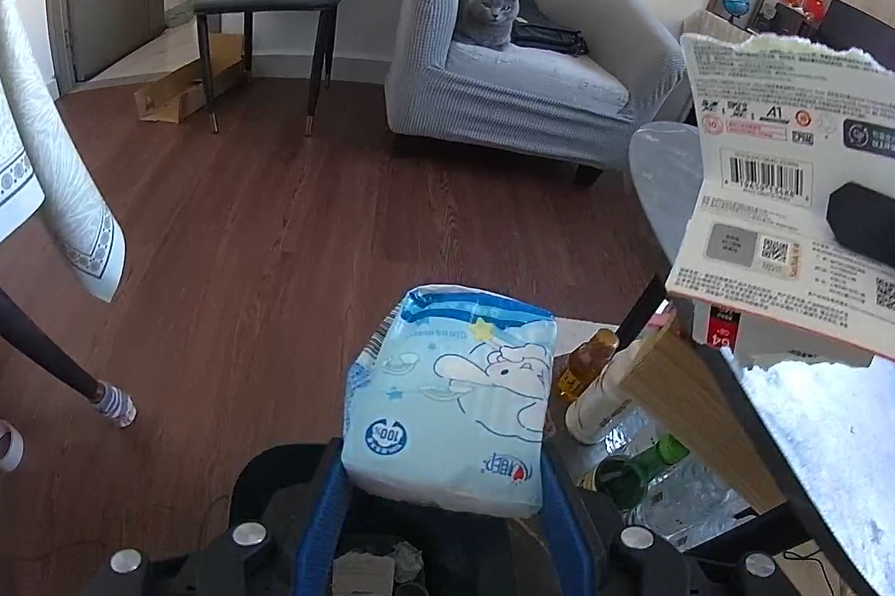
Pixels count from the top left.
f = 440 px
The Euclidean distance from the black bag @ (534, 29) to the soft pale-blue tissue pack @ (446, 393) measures 47.4 inches.
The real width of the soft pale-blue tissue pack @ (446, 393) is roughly 2.2 inches.
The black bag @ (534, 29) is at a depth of 37.3 inches.
